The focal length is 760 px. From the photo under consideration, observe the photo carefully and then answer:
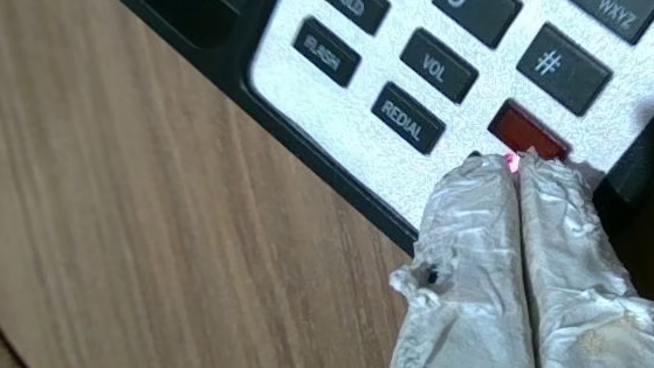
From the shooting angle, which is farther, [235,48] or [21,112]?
[21,112]

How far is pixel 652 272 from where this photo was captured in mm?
157

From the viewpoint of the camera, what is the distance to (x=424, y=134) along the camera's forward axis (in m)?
0.144

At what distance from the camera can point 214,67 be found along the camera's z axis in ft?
0.562

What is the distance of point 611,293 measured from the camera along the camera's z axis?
8.8 cm

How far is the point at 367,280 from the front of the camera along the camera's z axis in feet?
0.623

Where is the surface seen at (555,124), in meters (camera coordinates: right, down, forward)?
(0.040, -0.011, 0.129)

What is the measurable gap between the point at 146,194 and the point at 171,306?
3.3 cm

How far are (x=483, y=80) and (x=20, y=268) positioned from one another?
17.8 cm

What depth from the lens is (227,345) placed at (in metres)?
0.215

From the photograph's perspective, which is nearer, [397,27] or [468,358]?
[468,358]

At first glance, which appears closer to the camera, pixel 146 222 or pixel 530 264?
pixel 530 264

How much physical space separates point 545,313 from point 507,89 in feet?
0.185

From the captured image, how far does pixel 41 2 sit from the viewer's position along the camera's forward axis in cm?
22.9

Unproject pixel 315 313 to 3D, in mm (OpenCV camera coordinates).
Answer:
(-2, 34, 199)

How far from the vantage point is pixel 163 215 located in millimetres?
222

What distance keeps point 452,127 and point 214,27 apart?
6.5cm

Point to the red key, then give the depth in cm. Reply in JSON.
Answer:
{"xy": [529, 132], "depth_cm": 13.2}
